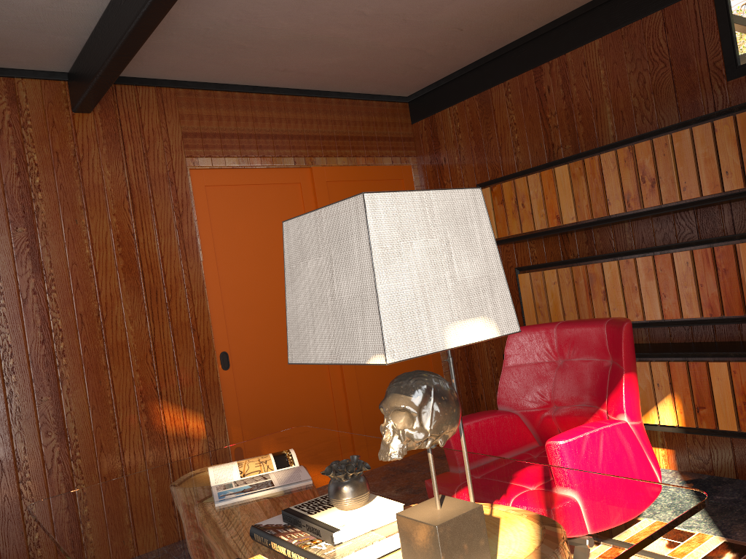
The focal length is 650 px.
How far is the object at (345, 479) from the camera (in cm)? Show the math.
Edge pixels: (351, 455), (350, 510)
True size ~ 13.1 cm
Apparent size = sqrt((351 - 350)**2 + (510 - 455)**2) = 55 px
Depth = focal length * true size / apparent size = 650 * 13.1 / 55 = 154.8 cm
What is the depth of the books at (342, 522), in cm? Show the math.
Edge pixels: (281, 513), (403, 509)
True size ~ 29.2 cm
Apparent size = sqrt((403 - 281)**2 + (513 - 509)**2) = 122 px
Depth = focal length * true size / apparent size = 650 * 29.2 / 122 = 155.6 cm
